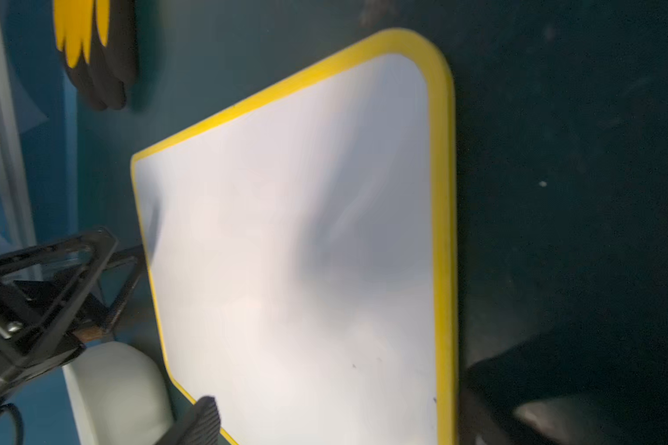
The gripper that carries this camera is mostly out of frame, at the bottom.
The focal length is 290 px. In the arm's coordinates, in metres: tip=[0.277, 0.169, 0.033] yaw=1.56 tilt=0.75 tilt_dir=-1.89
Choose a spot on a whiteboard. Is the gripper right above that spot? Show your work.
Whiteboard: pixel (297, 204)
Where the gripper would land: (380, 373)
Offset right in the picture ≈ -0.045 m
Offset up in the picture ≈ 0.058 m
Picture right, in the arm's axes = (cos(yaw), sin(yaw)) = (cos(1.56), sin(1.56)) = (0.011, 1.000)
Picture up, in the arm's axes = (-sin(yaw), cos(yaw)) = (-1.000, 0.011)
Move = offset right × picture right + offset up × picture up = -0.045 × (0.011, 1.000) + 0.058 × (-1.000, 0.011) = (-0.058, -0.044) m
New position = tip + move = (0.277, 0.169) + (-0.058, -0.044) = (0.219, 0.125) m
Length of the move = √((-0.058)² + (-0.044)²) = 0.073 m
Lined up (within 0.02 m)? 0.073 ≥ 0.02, so no
